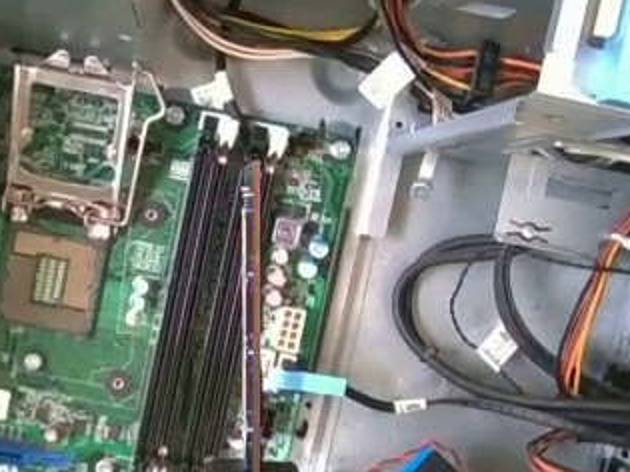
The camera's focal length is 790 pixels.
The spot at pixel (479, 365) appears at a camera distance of 0.375 m.
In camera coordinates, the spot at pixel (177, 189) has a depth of 0.337 m.
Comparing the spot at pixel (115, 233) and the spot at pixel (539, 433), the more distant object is the spot at pixel (539, 433).
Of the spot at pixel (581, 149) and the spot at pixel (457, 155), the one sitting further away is the spot at pixel (457, 155).
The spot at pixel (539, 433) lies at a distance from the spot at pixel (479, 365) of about 0.043 m.
